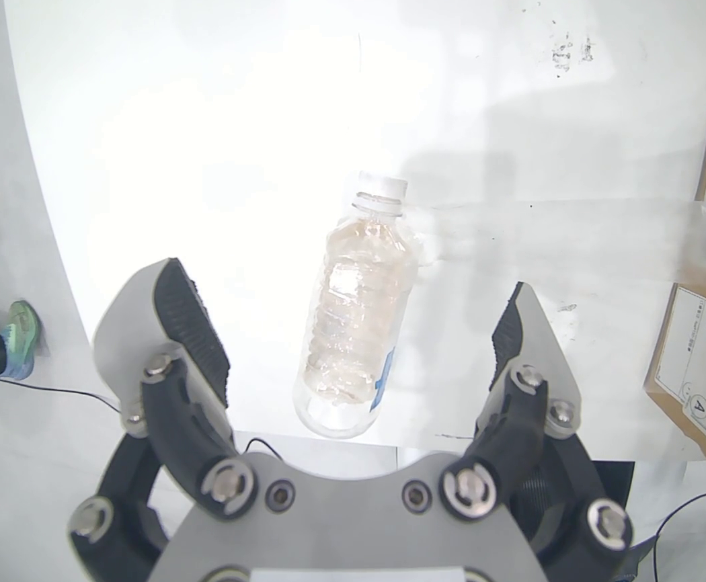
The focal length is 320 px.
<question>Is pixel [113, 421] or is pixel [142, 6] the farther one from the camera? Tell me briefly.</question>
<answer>I think pixel [113, 421].</answer>
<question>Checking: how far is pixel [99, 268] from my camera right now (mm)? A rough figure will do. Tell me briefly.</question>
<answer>It's roughly 282 mm from the lens.</answer>
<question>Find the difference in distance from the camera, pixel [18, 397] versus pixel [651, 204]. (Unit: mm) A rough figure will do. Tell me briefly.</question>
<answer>1101 mm.</answer>
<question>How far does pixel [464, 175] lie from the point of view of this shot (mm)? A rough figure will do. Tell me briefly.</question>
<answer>Approximately 211 mm.</answer>
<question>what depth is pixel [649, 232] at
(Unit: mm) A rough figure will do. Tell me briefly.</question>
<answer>It's 207 mm away.</answer>
